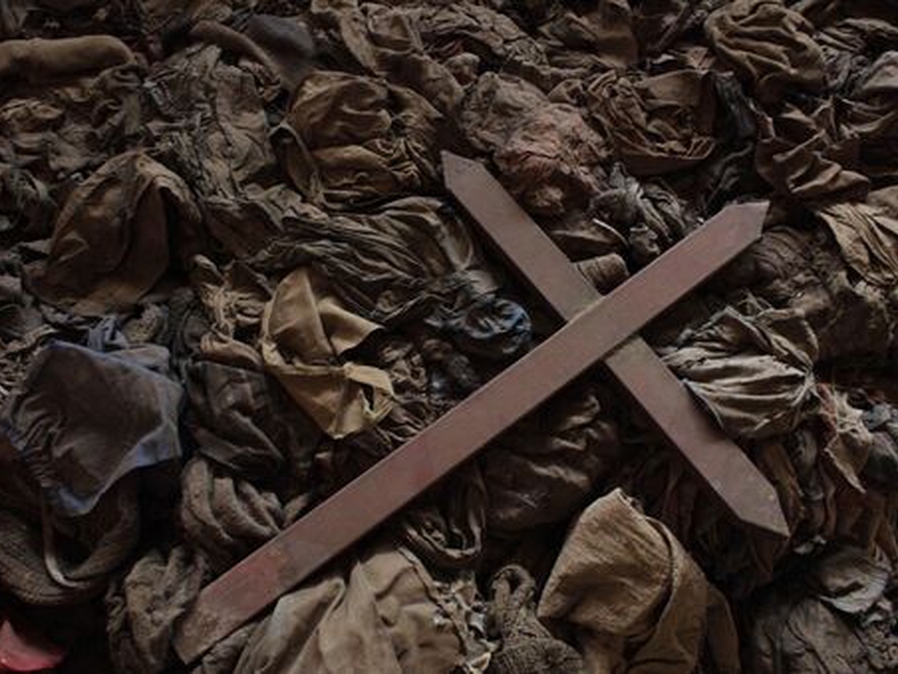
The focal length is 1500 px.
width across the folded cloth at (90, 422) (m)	0.23
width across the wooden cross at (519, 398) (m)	0.68
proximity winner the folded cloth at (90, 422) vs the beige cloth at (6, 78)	folded cloth
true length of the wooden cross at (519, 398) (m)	0.97
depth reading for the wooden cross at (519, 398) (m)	2.01
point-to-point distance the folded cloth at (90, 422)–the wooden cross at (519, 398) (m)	0.57
